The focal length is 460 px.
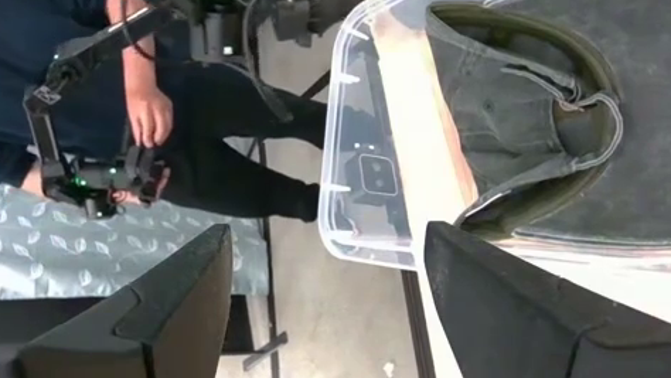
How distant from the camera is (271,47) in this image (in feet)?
8.751

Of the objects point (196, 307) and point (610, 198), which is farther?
point (610, 198)

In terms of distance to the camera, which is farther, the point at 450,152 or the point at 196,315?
the point at 450,152

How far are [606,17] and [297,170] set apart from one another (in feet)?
6.608

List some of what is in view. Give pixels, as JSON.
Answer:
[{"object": "clear bin", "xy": [360, 172]}]

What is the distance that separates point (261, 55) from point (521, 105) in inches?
103.06

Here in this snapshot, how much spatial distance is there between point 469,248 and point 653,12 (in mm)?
235

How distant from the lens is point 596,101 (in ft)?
0.937

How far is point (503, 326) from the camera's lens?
77 millimetres

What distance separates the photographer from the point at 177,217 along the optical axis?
86.67 inches

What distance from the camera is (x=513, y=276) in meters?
0.079

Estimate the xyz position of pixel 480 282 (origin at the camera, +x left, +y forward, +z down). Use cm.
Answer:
(-2.5, 8.3, 1.6)

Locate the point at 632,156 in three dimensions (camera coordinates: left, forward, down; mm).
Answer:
(-173, 283, -20)

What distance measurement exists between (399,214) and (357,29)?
0.664 feet

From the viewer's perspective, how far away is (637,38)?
0.863 feet

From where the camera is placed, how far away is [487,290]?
0.266 feet

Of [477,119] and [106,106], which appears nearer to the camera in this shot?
[477,119]

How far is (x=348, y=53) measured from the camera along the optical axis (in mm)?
355
